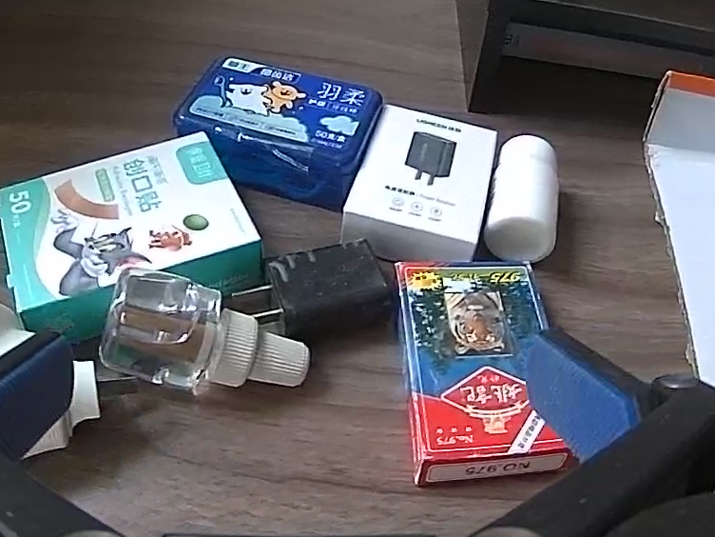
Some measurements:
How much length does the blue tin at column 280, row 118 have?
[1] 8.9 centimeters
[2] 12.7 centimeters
1

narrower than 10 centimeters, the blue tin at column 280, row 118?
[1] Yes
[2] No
1

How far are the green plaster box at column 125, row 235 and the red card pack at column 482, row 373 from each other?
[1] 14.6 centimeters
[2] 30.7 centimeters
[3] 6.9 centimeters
1

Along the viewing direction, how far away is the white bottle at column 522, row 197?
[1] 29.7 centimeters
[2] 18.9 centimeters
1

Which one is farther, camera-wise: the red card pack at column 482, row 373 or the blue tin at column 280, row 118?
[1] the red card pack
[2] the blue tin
2

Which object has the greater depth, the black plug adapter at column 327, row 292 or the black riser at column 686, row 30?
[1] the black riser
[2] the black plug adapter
1

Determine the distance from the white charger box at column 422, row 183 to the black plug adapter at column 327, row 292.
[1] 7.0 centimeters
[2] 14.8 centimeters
1

